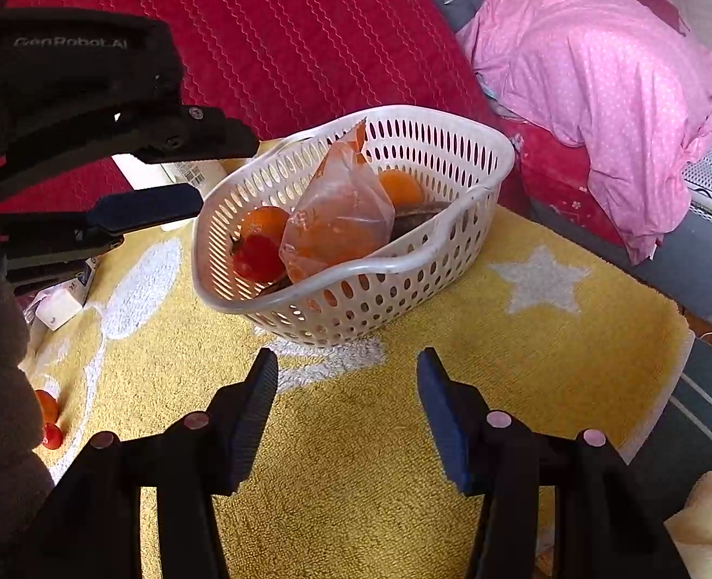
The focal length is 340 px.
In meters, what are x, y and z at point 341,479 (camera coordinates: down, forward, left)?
(0.082, 0.128, 0.006)

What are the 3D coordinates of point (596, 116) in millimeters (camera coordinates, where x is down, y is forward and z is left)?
(-436, 617, -633)

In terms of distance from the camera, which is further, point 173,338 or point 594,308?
point 173,338

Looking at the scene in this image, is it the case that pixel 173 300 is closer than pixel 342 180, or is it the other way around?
pixel 342 180

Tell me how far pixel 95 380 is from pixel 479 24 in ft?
4.88

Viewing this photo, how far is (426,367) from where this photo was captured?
0.11 metres

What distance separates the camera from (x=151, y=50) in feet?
0.15

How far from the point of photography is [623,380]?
0.11 metres

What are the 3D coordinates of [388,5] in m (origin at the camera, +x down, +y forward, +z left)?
(-0.839, 0.726, -0.107)

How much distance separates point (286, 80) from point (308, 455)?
872 millimetres

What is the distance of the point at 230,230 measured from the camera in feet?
0.70

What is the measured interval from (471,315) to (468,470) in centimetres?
10.7

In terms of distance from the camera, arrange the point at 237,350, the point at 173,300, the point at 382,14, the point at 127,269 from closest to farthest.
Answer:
the point at 237,350
the point at 173,300
the point at 127,269
the point at 382,14

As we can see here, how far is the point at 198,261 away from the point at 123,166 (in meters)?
0.33

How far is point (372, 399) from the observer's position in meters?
0.15

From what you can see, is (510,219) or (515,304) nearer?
(515,304)

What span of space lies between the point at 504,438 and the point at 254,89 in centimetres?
89.9

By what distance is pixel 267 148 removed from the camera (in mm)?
475

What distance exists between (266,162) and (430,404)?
20.6cm

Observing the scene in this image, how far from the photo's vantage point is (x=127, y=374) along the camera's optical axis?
9.09 inches

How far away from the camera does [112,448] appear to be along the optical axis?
6.2cm

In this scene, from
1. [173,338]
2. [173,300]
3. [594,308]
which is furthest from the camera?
[173,300]

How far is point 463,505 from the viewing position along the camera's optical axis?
0.10m
